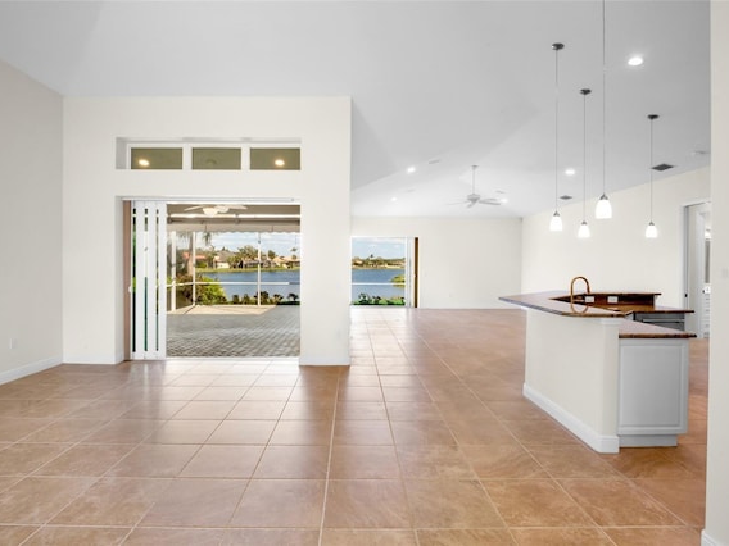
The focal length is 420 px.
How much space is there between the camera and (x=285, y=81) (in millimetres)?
4905

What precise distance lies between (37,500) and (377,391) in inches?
110

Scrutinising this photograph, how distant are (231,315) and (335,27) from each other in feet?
25.6

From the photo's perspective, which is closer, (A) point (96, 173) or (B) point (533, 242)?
(A) point (96, 173)

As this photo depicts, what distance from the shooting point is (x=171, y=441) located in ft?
9.89

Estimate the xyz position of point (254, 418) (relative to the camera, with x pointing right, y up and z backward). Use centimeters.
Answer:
(-91, -121, -351)

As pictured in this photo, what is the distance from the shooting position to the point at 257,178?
210 inches

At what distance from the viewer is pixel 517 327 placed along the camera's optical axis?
893cm

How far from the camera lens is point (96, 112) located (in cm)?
523

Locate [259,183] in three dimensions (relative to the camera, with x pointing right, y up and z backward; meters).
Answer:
(-1.32, 1.13, -5.33)

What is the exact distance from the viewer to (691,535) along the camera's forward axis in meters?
2.04

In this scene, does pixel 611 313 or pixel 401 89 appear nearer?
pixel 611 313

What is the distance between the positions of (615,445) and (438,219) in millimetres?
10473

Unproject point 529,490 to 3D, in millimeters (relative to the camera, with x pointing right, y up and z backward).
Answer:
(930, -1228, -2413)

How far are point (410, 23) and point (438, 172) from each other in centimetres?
499

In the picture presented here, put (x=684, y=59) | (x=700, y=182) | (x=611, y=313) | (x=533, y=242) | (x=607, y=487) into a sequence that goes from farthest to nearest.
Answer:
(x=533, y=242), (x=700, y=182), (x=684, y=59), (x=611, y=313), (x=607, y=487)

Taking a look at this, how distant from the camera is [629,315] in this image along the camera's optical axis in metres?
5.37

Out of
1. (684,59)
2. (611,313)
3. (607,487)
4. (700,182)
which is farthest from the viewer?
(700,182)

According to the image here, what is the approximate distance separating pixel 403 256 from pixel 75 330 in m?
9.70

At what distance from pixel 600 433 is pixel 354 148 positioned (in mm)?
5357

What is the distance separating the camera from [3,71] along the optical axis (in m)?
4.32

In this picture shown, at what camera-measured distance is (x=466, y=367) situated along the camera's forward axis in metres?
5.40

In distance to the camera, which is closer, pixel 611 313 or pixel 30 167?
pixel 611 313
